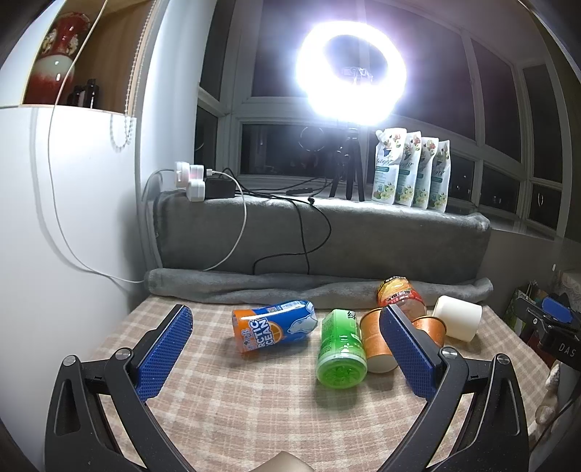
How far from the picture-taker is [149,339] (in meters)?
0.073

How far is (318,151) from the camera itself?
1124mm

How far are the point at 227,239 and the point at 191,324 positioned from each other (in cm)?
34.8

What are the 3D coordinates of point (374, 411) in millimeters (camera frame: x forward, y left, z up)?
(204, -111, -213)

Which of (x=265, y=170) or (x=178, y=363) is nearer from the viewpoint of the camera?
(x=178, y=363)

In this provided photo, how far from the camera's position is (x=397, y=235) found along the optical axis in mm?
423

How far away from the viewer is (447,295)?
1.288 feet

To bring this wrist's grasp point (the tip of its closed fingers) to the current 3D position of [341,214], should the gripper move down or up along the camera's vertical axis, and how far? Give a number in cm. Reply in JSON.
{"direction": "up", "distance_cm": 8.6}

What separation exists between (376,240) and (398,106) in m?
1.053

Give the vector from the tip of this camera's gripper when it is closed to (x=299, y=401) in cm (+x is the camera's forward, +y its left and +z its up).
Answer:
(9.8, -1.6, -16.6)

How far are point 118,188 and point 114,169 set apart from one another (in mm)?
43

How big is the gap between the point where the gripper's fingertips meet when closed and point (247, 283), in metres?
0.310

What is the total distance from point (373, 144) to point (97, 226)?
1206mm

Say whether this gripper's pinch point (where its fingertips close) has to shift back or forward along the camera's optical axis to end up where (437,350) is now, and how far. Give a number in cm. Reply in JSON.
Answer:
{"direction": "back", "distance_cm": 6.6}

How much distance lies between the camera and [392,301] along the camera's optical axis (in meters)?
0.332

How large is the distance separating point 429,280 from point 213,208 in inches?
20.20

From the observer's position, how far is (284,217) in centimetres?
42.2

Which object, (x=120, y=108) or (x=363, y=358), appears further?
(x=120, y=108)

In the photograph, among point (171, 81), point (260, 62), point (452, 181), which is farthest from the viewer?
point (452, 181)

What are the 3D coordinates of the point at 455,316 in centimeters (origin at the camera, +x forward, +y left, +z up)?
(29.5, -30.0, -13.2)

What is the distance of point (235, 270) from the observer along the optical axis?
46.2cm

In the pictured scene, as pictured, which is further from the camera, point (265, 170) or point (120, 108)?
point (265, 170)

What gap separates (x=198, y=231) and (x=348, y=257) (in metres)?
0.314

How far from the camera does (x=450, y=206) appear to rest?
1.126m

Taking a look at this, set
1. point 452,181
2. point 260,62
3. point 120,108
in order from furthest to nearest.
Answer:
point 452,181 > point 260,62 > point 120,108

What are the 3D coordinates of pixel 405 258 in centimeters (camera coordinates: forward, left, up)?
(43.8, -26.0, -3.8)

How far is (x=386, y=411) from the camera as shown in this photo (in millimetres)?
201
